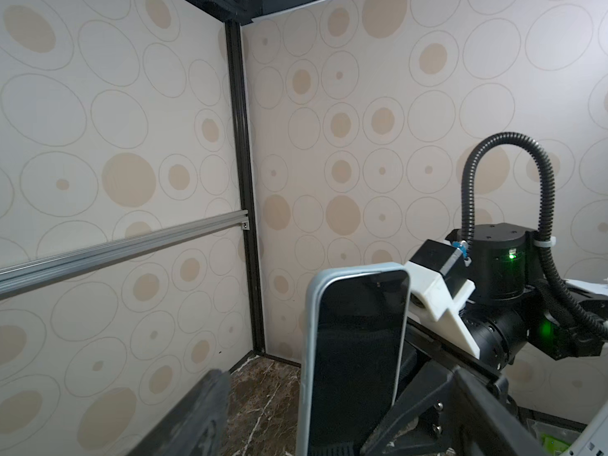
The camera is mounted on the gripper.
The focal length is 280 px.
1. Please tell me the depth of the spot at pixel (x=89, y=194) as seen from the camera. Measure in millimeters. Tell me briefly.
Looks like 574 millimeters.
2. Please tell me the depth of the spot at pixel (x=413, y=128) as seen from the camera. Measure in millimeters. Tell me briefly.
Looks like 637 millimeters.
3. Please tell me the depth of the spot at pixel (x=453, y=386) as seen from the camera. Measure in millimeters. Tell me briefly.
Looks like 86 millimeters.
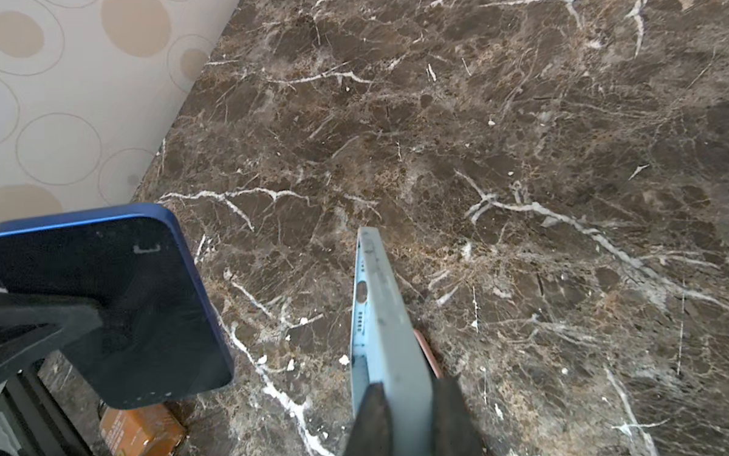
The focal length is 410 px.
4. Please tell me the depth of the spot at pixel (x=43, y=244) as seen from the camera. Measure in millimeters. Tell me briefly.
Looks like 187 millimeters.
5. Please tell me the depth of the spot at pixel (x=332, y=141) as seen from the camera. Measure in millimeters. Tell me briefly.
Looks like 497 millimeters.
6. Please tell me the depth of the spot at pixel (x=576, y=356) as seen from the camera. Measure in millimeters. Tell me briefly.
Looks like 292 millimeters.
